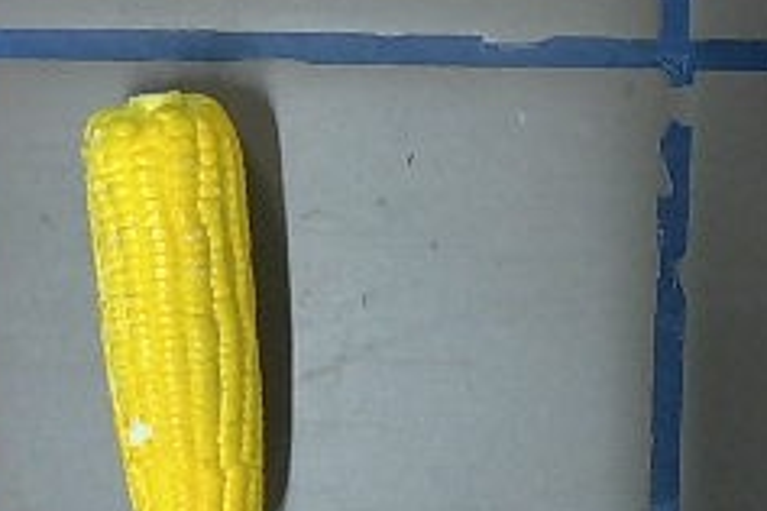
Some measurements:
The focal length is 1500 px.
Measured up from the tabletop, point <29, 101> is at 0.0 centimetres.
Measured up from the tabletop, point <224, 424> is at 3.8 centimetres.
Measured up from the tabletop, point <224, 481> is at 3.7 centimetres.
